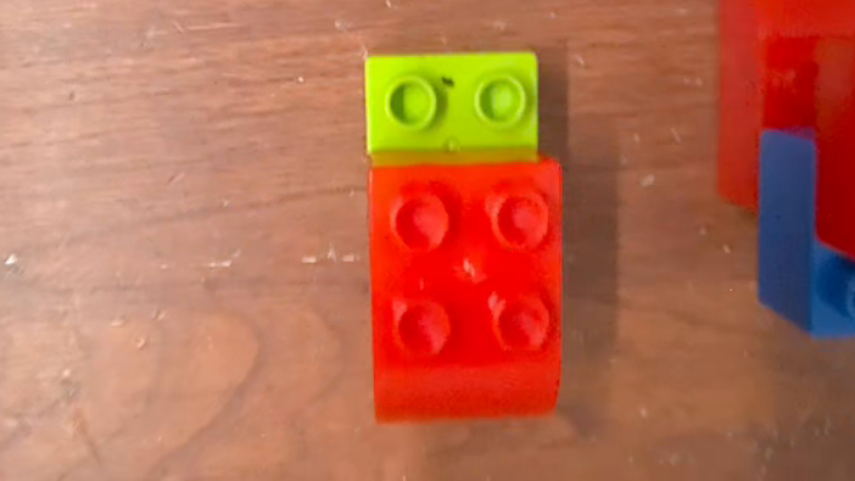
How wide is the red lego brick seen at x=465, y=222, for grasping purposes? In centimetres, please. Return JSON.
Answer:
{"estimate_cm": 3.2}
